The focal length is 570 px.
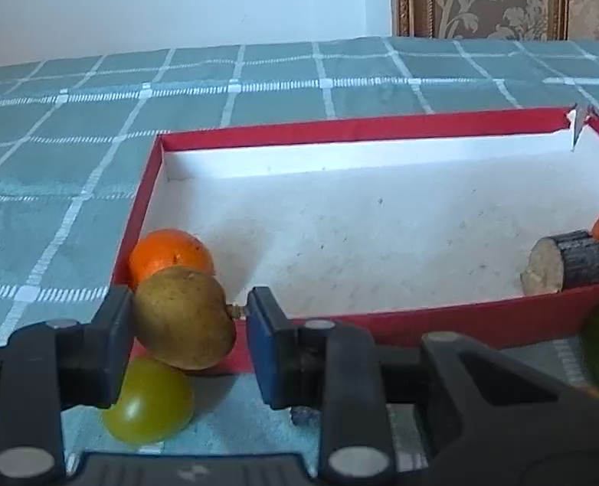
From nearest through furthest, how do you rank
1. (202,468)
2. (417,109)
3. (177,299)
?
(202,468), (177,299), (417,109)

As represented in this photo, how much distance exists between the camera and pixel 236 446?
20.7 centimetres

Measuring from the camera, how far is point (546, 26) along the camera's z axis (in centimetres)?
97.6

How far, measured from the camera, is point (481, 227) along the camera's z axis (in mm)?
325

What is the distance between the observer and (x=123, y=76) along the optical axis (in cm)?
59.7

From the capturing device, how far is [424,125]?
1.253 ft

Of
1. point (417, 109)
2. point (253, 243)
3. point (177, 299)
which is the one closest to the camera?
point (177, 299)

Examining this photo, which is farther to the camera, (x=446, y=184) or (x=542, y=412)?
(x=446, y=184)

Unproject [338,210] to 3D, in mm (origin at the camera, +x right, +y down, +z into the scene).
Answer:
(24, -19, 340)

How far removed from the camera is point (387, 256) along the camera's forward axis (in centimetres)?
30.4

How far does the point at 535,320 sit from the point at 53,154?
0.37 metres

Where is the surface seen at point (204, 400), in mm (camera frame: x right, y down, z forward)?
(-36, 65, 225)

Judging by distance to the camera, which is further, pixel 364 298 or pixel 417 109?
pixel 417 109

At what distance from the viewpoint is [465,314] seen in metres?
0.22

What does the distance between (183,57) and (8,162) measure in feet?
0.98

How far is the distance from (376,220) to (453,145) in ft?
0.33

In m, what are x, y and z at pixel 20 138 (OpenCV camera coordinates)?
(-0.245, -0.089, 0.455)

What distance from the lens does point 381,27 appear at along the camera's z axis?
0.91m

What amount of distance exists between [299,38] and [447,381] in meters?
0.92

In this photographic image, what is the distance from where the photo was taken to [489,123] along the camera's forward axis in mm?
386

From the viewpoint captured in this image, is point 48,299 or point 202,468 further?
point 48,299

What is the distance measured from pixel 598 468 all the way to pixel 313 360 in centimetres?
5.6

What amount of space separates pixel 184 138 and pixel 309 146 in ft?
0.27
